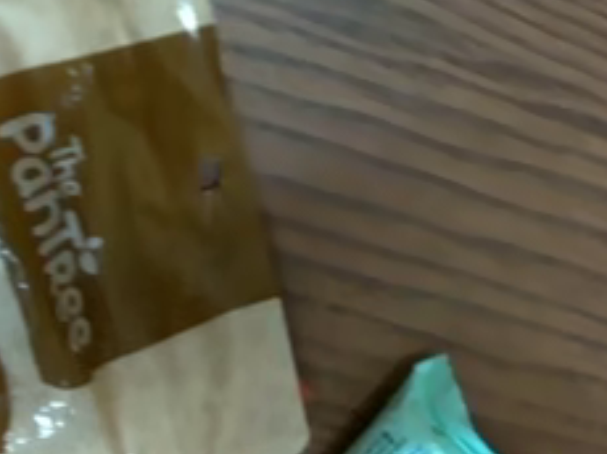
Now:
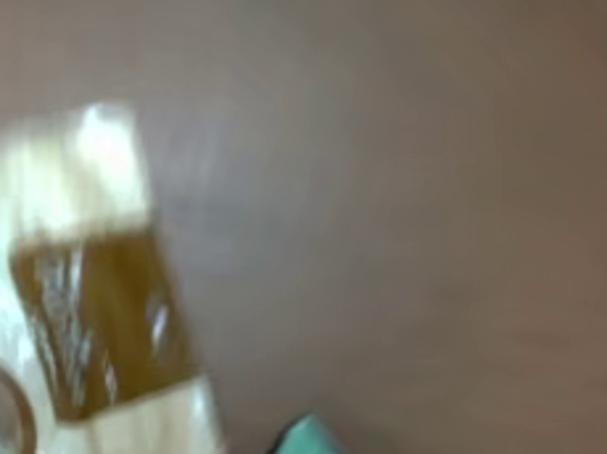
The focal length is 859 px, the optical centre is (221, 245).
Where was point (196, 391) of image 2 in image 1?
[269, 319]
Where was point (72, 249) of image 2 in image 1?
[64, 85]
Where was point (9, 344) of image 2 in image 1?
out of view
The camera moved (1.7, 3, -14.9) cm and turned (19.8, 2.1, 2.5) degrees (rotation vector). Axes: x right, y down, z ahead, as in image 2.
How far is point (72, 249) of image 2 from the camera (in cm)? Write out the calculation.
Match in image 1: (64, 85)
Lens distortion: small
Without the rotation = (64, 85) rotated by (-19.8, -2.1, -2.5) degrees = (31, 393)
Disparity in y = 393 - 249 = 144 px
Pixels from centre = 393 - 245 = 148 px
Depth = (focal length * move down - pixels from centre * move ahead) / disparity = (859 * 3 - 148 * (-14.9)) / 144 = (2577 - (-2205.2)) / 144 = 4782.2 / 144 = 33.2 cm
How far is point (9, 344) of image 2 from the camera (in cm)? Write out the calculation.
Match in image 1: out of view, so can't triangulate
Estimated depth ~ 32.2 cm
